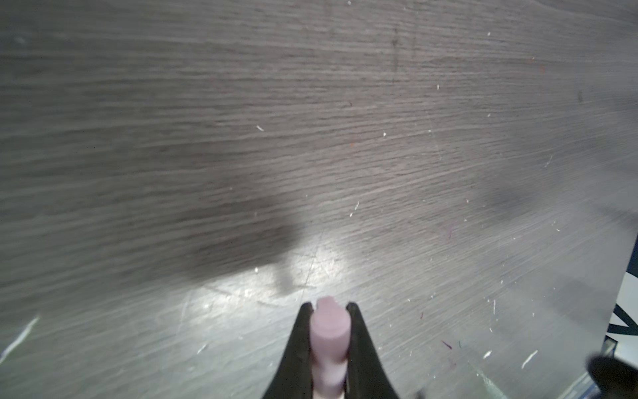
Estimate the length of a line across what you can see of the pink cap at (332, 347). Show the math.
Physical size ≈ 1.1 cm
Edge pixels: (311, 347), (348, 347)
Apparent size = 348 − 311 = 37 px
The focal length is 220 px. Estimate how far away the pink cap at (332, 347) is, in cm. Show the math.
Distance = focal length × physical size / apparent size = 220 × 1.1 / 37 = 6.5 cm
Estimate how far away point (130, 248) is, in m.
0.086
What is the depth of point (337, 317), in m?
0.069
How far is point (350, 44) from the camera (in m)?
0.105
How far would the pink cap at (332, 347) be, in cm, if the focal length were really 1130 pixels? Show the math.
Distance = focal length × physical size / apparent size = 1130 × 1.1 / 37 = 33.6 cm
